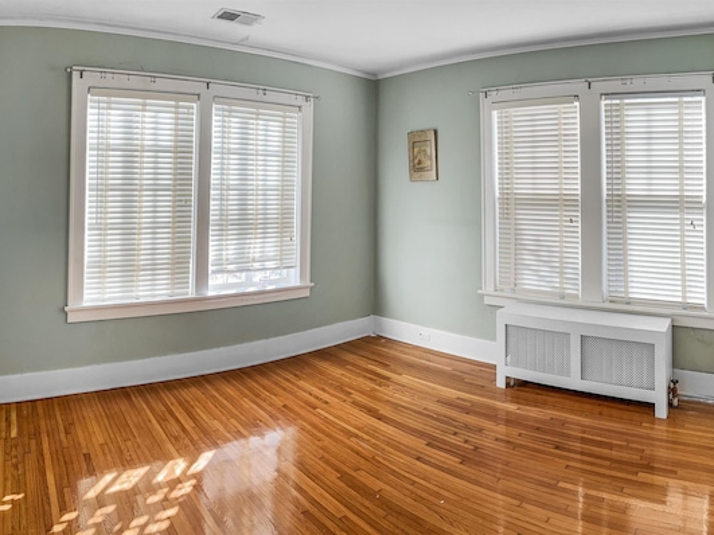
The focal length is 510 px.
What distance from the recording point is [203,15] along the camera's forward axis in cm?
352

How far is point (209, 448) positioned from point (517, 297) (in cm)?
276

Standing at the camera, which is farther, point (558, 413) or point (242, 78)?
point (242, 78)

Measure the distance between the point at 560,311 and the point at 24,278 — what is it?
393cm

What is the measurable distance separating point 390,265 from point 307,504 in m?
3.22

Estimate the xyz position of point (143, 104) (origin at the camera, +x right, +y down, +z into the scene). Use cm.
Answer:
(-160, -122, 378)

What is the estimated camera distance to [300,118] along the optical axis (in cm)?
466

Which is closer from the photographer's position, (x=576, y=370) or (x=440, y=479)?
(x=440, y=479)

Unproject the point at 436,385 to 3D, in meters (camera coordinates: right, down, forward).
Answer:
(0.62, 0.92, 4.01)

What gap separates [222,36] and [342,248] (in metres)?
2.18

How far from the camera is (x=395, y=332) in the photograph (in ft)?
17.3

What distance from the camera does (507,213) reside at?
4.41m

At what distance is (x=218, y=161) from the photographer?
4155mm

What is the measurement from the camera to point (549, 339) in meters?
3.82

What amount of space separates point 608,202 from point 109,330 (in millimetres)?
3886

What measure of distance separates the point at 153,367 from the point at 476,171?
124 inches

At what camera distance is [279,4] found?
3.37 m

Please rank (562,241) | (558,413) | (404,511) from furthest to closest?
(562,241) > (558,413) > (404,511)

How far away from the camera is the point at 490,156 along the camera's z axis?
4.46 metres

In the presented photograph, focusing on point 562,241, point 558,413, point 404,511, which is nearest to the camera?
point 404,511

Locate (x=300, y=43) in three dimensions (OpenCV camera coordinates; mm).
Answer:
(-467, -1843, 4210)

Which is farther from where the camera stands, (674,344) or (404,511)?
(674,344)

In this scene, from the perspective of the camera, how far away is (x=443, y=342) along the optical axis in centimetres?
488
